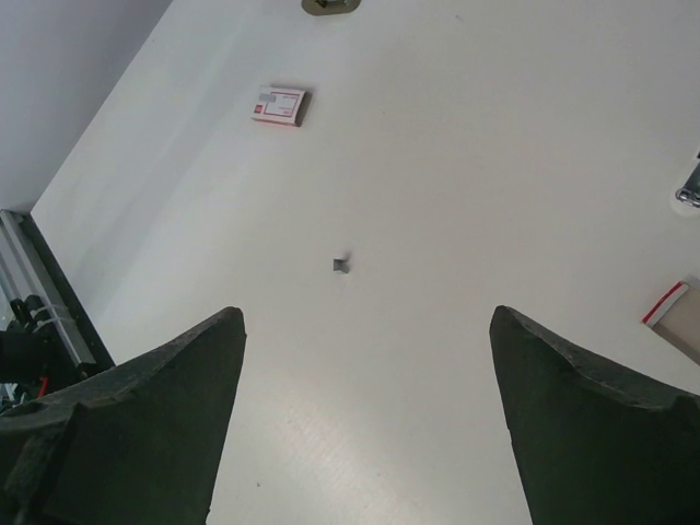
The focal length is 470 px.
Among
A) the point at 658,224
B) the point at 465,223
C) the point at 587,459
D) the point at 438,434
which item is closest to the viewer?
the point at 587,459

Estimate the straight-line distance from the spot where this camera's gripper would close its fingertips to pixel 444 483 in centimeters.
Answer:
25.5

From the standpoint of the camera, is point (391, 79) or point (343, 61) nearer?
point (391, 79)

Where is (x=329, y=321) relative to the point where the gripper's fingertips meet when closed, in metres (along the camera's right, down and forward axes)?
(-0.023, 0.036, 0.280)

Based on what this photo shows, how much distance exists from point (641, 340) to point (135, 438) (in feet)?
1.064

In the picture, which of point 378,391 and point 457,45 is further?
point 457,45

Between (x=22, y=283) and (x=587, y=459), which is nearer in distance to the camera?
(x=587, y=459)

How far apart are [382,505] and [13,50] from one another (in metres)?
0.751

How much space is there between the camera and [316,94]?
50.7cm

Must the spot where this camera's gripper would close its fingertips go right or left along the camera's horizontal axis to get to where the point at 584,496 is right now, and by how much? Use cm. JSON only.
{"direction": "right", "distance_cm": 3.8}

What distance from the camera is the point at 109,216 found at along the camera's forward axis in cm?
63.8

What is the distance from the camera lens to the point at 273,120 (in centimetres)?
51.3

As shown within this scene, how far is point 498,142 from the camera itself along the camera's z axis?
39.0cm

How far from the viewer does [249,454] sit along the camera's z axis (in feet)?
1.436

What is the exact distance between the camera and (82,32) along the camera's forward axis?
2.306ft

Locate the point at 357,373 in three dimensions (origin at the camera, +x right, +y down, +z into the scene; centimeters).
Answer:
(0.7, 9.5, 40.4)

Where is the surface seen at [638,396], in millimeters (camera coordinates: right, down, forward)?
(49, 23, 77)

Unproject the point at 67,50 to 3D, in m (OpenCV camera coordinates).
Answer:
(-0.414, -0.311, 0.705)

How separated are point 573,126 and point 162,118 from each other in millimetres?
510

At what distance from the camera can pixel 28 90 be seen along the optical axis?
2.314 ft

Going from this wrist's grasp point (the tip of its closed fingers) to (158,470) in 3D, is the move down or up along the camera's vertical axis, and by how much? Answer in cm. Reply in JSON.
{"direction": "down", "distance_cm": 2.2}

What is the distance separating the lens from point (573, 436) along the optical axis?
0.088 metres

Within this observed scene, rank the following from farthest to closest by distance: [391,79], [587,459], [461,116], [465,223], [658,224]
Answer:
[391,79], [461,116], [465,223], [658,224], [587,459]

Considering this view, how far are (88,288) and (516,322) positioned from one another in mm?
629

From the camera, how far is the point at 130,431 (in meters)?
0.080

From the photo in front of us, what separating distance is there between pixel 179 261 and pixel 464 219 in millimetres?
333

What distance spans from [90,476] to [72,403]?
0.016 m
